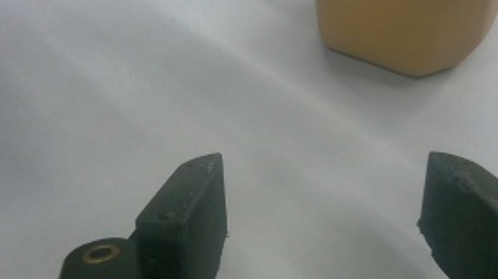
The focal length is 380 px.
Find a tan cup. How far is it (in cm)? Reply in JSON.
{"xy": [410, 23], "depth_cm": 12.7}
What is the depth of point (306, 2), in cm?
17.9
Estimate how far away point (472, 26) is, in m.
0.13
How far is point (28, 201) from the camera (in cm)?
14.1
